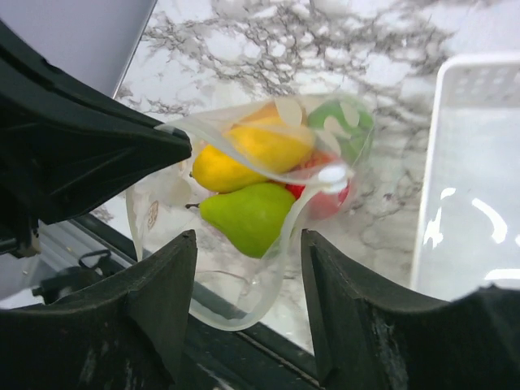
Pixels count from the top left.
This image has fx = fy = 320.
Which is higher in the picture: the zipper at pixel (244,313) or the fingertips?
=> the fingertips
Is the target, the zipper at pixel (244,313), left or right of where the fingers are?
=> left
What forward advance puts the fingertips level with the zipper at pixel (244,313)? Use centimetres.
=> 7.5 cm
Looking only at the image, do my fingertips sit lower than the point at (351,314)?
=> no
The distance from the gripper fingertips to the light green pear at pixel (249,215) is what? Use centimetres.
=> 11.9 cm
